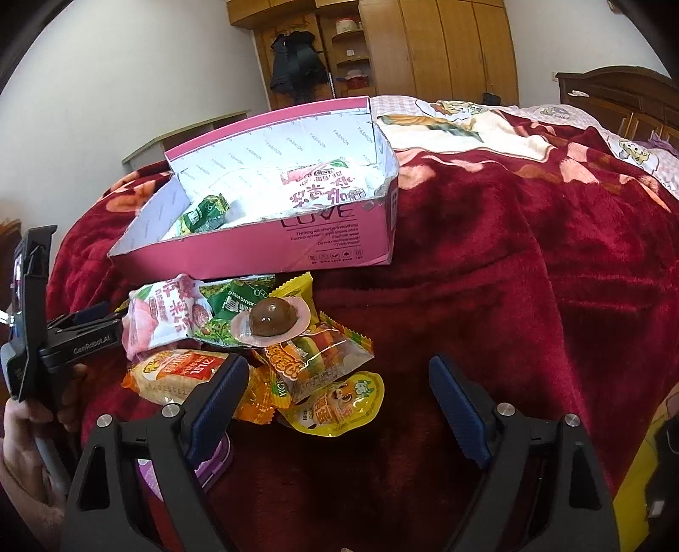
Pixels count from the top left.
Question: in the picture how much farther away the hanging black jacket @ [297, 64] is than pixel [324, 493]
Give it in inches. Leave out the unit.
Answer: 82.8

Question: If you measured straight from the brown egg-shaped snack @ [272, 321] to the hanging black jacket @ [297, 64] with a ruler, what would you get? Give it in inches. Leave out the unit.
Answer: 130.9

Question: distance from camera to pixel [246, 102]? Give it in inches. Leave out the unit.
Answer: 90.5

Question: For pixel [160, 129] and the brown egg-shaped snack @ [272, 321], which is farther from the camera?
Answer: pixel [160, 129]

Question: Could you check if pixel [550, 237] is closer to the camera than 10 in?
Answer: Yes

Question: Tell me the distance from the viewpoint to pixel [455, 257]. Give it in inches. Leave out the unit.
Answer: 6.6

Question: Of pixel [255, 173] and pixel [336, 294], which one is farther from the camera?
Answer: pixel [255, 173]

